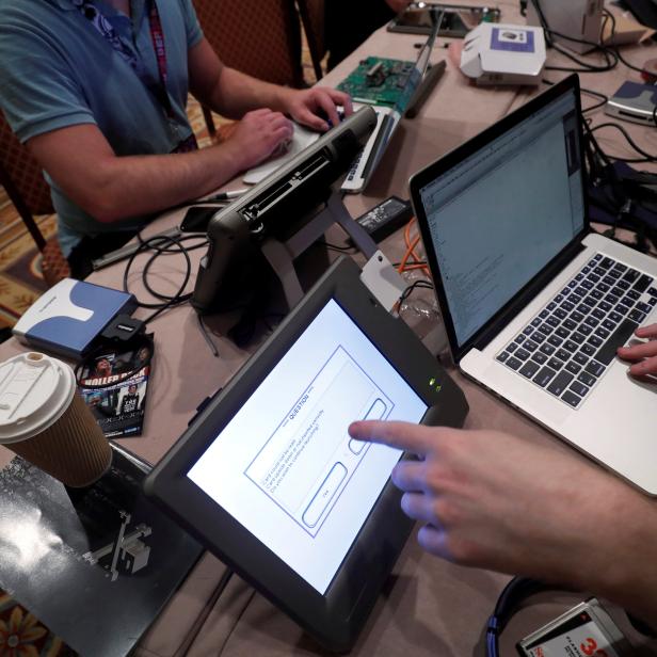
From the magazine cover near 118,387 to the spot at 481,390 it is thirty-nine centimetres.
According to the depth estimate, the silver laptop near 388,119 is one hundred centimetres from the camera.
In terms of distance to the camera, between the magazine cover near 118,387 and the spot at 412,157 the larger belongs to the spot at 412,157.
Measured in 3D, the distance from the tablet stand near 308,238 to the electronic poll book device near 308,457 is twenty-nine centimetres.
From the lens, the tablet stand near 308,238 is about seventy-seven centimetres away.
